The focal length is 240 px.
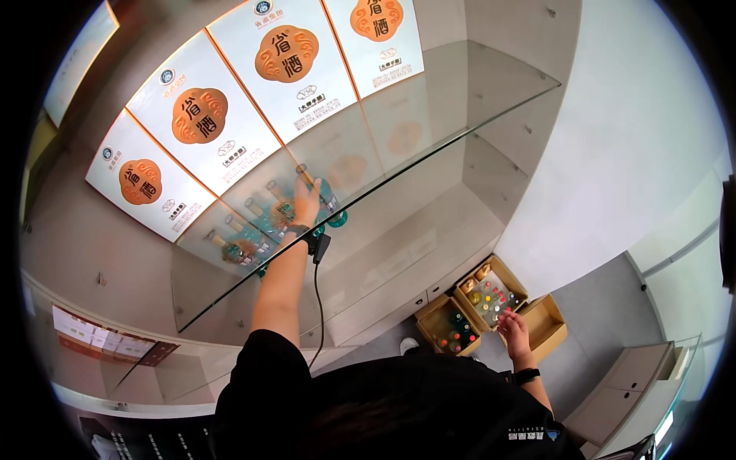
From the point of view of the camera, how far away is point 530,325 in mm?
1329

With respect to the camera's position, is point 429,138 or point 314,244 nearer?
point 314,244

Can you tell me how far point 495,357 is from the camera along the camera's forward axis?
1.297 meters

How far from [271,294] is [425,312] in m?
1.193

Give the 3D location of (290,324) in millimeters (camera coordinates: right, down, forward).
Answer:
(-149, 149, 350)

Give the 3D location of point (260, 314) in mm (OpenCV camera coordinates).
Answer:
(-199, 134, 342)

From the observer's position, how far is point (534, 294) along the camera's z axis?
127.0 cm

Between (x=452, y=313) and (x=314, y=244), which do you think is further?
(x=452, y=313)

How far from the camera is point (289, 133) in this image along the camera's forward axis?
0.393 meters

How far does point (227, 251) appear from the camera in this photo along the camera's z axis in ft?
1.894

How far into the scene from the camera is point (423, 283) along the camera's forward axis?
106.1 centimetres

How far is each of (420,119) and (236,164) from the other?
0.447 m

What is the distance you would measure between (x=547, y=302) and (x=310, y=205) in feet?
5.301

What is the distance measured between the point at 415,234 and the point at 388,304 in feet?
1.211

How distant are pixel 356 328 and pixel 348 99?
0.947m

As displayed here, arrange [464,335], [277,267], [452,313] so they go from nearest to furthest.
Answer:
[277,267], [464,335], [452,313]

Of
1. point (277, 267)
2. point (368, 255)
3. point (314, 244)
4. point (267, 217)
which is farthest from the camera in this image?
point (368, 255)

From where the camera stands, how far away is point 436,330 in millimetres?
1463

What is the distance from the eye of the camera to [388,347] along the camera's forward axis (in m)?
1.483

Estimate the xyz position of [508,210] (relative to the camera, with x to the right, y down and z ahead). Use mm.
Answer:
(597, -111, 978)

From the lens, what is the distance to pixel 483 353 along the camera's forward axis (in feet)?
4.284

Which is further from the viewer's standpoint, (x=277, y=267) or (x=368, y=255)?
(x=368, y=255)

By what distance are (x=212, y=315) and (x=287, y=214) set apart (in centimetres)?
30.8
